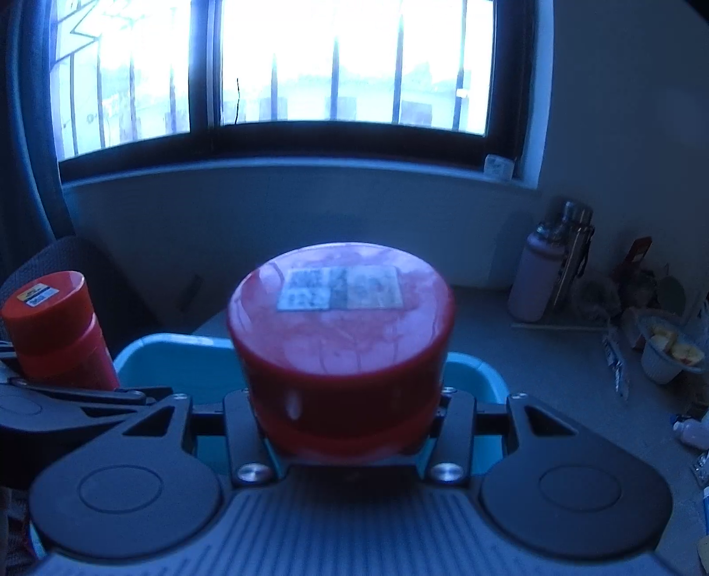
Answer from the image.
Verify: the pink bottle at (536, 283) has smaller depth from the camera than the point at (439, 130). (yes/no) yes
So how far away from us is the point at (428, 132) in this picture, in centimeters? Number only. 66
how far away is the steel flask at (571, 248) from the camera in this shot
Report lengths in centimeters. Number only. 55
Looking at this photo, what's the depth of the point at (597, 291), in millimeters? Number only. 594
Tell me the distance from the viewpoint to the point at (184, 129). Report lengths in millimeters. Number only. 686
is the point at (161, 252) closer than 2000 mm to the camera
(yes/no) yes
